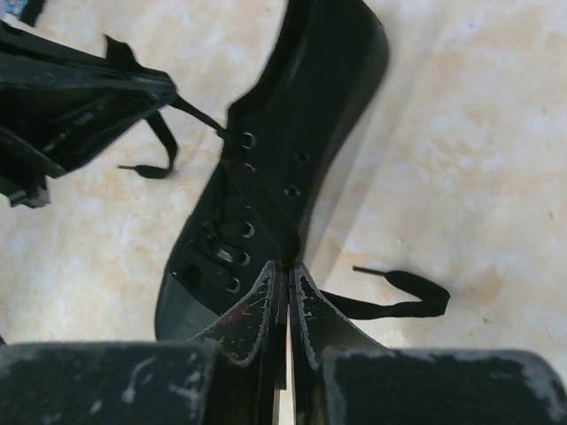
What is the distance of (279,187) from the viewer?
212 mm

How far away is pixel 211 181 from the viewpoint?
0.26 metres

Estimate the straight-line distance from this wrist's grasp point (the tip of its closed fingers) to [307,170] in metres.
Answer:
0.08

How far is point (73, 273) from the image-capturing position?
0.38 metres

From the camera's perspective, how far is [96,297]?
13.88 inches

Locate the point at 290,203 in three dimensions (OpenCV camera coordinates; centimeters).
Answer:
(0.4, -0.5, 21.4)

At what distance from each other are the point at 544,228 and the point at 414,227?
0.06m

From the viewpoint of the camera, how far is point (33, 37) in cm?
19.3

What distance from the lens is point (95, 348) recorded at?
3.4cm

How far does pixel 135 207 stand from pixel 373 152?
21.6cm

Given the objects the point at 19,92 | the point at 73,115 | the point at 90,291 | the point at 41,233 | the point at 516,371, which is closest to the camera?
the point at 516,371

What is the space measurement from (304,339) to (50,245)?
1.335 feet

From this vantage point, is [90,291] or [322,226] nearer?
[322,226]

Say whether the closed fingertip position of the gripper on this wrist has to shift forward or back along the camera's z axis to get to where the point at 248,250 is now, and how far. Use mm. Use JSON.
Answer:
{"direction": "forward", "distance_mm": 70}

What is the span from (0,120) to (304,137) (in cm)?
14.6

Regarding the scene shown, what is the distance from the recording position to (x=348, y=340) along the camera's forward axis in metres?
0.08

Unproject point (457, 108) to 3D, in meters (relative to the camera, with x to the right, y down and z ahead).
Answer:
(0.099, -0.059, 0.213)

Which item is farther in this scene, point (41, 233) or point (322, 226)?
point (41, 233)

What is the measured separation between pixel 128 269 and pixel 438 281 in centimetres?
25.5

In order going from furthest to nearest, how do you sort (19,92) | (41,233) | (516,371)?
(41,233), (19,92), (516,371)

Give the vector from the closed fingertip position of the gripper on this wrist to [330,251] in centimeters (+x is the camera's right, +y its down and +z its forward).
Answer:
(2.8, 0.3, 9.1)

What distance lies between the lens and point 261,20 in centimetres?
29.8

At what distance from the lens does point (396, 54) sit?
0.777 feet

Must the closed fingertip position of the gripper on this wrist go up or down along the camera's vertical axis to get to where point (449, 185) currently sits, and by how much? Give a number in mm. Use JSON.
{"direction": "up", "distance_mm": 37}

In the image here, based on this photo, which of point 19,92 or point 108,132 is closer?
point 19,92

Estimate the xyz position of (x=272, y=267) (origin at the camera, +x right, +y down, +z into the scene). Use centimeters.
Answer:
(-0.4, 1.9, 13.3)

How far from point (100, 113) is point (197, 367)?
0.707ft
